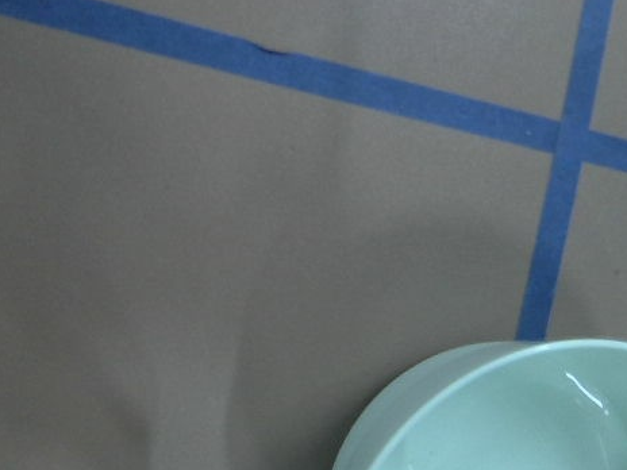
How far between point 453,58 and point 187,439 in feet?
0.42

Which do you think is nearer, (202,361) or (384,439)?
(384,439)

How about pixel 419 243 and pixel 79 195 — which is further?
pixel 419 243

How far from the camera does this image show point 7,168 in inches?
6.15

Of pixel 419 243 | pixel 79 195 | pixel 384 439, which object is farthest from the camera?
pixel 419 243

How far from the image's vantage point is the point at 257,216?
17.0cm

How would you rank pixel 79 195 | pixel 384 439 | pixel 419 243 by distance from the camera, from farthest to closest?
1. pixel 419 243
2. pixel 79 195
3. pixel 384 439

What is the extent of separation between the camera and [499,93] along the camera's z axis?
7.20 inches

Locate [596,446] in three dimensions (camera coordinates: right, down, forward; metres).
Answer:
(0.084, 0.063, 0.189)

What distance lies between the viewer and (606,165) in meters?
0.19

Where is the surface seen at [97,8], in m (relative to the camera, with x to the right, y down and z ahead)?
(-0.055, -0.058, 0.158)

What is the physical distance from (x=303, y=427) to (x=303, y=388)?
0.01 meters

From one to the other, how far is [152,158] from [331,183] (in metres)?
0.05

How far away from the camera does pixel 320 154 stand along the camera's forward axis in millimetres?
173

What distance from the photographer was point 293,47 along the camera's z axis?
17.0 cm

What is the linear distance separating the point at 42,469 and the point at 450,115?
0.482ft

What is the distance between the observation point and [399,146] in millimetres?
178

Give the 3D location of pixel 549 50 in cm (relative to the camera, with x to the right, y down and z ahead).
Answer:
(6.9, -5.4, 18.5)

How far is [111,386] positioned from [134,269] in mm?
32

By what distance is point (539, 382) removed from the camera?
0.601 feet

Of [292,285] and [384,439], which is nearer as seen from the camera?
[384,439]

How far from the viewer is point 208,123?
166 millimetres
